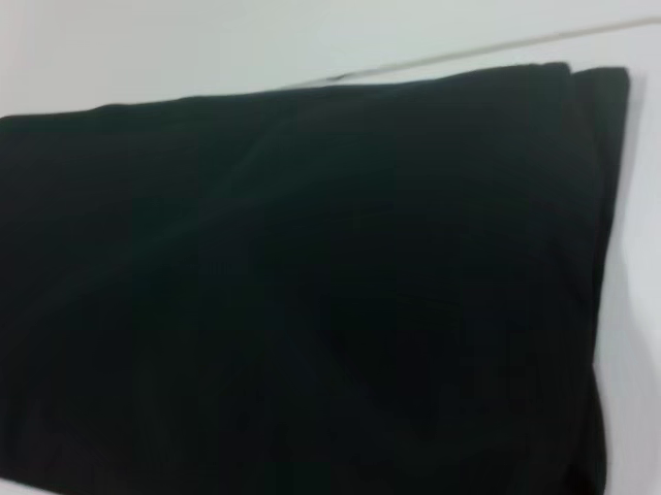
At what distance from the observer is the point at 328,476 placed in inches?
9.49

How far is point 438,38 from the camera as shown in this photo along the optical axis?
336 mm

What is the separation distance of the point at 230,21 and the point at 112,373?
9.74 inches

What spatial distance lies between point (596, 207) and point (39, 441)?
27.3cm

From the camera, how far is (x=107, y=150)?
38.9cm

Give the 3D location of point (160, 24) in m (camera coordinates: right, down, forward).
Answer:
(-0.126, -0.162, 0.453)

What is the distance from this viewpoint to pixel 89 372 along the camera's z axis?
303 millimetres

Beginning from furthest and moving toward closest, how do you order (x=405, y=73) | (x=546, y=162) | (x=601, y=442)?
(x=405, y=73) > (x=546, y=162) > (x=601, y=442)

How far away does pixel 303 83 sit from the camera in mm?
361

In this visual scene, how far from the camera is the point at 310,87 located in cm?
35.5

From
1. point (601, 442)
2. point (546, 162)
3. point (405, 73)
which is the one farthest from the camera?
point (405, 73)

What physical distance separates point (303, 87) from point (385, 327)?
0.166 meters

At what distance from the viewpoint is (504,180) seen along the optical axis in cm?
27.1

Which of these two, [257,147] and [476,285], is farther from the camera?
[257,147]

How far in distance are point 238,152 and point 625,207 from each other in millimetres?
197

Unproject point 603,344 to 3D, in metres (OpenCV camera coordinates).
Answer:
(0.100, 0.036, 0.237)

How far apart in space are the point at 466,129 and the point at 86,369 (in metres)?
0.215

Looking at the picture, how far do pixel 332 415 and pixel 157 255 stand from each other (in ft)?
0.432

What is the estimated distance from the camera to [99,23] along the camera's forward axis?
0.489 metres

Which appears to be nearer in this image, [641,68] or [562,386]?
[562,386]

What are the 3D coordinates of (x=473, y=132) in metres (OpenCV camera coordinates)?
(0.063, -0.054, 0.291)

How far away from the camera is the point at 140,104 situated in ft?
1.322

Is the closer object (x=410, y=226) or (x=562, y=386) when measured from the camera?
(x=562, y=386)
